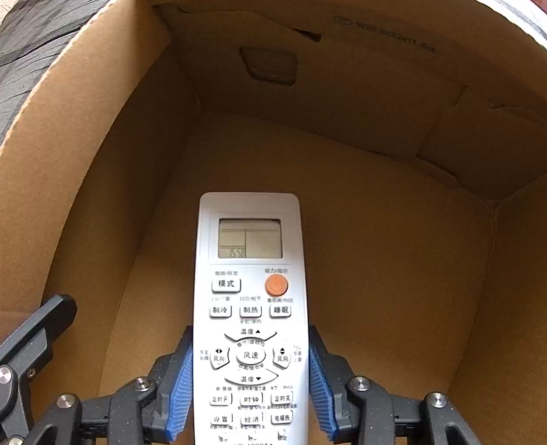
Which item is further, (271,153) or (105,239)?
(271,153)

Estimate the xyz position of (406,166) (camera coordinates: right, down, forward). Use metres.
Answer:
(0.079, -0.036, 0.145)

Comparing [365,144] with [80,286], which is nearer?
[80,286]

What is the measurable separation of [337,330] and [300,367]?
0.043 meters

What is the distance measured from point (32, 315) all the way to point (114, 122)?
0.088 m

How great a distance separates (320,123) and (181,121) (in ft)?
0.268

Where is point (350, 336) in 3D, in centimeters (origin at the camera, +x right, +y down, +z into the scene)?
(4.1, 5.7, 12.6)

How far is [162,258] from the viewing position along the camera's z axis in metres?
0.146

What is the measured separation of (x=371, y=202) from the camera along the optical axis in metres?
0.142

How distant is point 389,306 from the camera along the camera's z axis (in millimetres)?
128

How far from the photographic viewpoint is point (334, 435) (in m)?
0.058

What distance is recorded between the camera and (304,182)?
0.149 metres

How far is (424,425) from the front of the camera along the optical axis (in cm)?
5.4

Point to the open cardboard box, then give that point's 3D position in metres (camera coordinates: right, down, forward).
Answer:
[38, 170], at (-0.081, -0.023, 0.066)

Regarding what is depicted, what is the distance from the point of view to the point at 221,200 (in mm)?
119

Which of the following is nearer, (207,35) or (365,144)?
(207,35)

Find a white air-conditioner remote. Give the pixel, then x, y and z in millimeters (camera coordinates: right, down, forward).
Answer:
[250,335], at (-8, 42, 94)

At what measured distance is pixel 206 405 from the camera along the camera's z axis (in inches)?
3.23

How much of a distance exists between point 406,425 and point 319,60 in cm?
14.3
